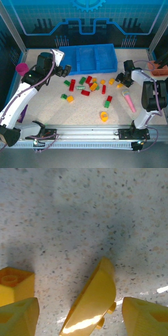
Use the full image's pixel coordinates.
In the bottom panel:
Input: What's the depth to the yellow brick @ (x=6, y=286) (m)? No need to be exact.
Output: about 0.10 metres
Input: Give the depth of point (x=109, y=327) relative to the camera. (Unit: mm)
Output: about 127 millimetres
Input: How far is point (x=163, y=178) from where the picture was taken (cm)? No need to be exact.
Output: about 9 centimetres
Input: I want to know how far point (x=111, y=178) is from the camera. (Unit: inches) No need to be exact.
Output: about 4 inches
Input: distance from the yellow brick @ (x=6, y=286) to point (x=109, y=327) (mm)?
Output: about 98 millimetres
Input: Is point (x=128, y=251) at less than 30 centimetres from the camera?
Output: yes
